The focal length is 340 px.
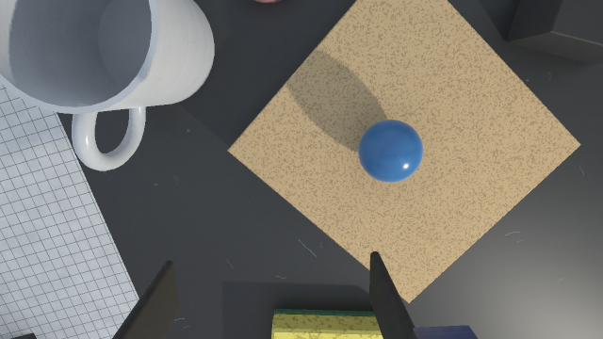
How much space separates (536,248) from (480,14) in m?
0.192

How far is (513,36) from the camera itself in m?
0.235

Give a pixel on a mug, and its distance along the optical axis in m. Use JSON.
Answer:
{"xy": [104, 61], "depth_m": 0.239}

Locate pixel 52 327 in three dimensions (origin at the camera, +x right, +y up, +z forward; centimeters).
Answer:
(-86.5, -54.8, 117.7)

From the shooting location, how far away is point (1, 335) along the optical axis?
1182 millimetres

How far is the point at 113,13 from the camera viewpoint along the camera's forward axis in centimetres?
23.2

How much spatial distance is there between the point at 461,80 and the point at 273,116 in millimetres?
127

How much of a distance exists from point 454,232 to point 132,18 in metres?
0.274

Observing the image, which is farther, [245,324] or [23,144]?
[23,144]

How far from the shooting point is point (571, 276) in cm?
28.6

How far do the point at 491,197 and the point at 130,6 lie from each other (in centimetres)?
28.5

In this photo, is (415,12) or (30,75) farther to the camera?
(415,12)

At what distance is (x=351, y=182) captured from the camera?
9.44 inches

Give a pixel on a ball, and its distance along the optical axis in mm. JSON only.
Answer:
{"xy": [390, 151], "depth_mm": 195}

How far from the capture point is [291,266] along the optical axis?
0.281 m

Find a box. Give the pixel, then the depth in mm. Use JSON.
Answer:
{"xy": [428, 91], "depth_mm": 226}

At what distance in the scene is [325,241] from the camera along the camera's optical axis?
0.907ft

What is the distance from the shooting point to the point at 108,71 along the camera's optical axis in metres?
0.240

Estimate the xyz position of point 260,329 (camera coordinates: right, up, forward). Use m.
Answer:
(-0.036, -0.139, 0.294)

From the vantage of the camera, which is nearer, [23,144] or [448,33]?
[448,33]
